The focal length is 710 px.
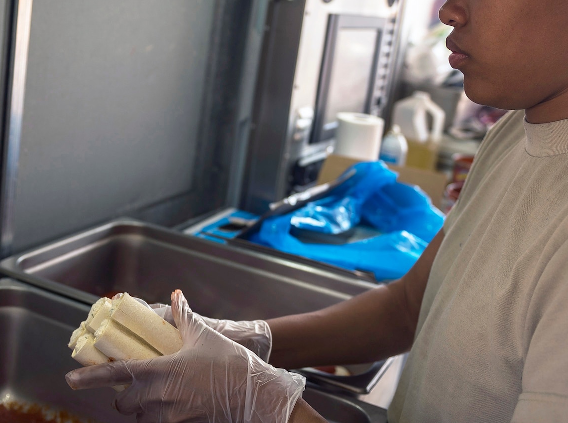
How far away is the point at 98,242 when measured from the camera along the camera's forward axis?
2084 mm

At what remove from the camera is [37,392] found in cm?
169

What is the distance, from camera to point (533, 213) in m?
0.93

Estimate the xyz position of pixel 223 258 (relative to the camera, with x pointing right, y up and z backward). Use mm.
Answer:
(-178, -138, -2094)

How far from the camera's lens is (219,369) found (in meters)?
1.04

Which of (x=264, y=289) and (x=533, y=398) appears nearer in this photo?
(x=533, y=398)

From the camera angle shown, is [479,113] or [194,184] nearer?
[194,184]

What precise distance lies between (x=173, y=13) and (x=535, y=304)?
1784mm

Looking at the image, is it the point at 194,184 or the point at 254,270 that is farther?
the point at 194,184

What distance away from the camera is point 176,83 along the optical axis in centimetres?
244

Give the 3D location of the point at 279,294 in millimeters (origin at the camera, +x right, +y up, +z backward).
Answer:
(-12, -233, -2015)

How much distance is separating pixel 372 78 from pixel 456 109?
781 mm

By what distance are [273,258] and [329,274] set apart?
180 millimetres

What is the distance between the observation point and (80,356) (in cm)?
112

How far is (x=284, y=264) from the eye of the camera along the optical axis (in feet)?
6.64

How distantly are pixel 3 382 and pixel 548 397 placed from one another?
1.35m

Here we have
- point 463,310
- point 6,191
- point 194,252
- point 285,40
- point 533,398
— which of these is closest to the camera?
point 533,398

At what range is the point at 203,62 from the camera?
8.32 feet

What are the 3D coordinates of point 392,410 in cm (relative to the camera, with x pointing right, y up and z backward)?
(19, -34, -122)

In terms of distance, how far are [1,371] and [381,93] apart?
96.5 inches

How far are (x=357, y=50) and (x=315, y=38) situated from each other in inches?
18.9

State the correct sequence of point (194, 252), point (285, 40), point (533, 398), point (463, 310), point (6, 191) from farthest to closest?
point (285, 40) > point (194, 252) > point (6, 191) > point (463, 310) > point (533, 398)

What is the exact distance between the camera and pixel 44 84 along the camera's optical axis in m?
1.87
